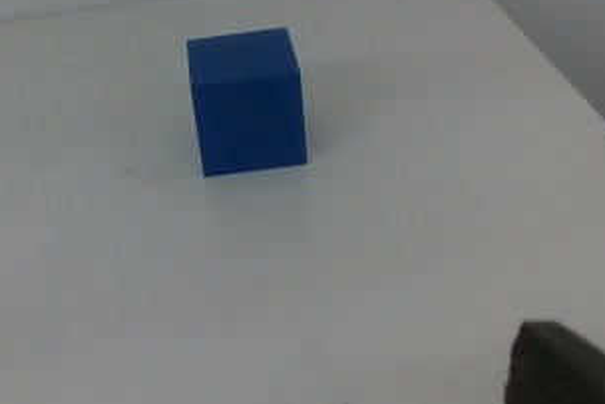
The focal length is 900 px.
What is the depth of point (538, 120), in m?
0.445
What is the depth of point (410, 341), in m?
0.328
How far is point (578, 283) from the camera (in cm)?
34.2
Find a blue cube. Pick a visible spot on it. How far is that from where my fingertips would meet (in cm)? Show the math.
Where the fingertips would meet: at (239, 377), depth ≈ 11.9 cm
Blue cube: at (243, 68), depth ≈ 41.8 cm
Forward = object depth - fingertip depth = 41.8 - 11.9 = 29.9 cm
Right of the fingertips ≈ 1.9 cm
Down from the fingertips ≈ -6.3 cm
Distance = sqrt(forward^2 + right^2 + down^2) = sqrt(29.9^2 + 1.9^2 + (-6.3)^2) = 30.6 cm
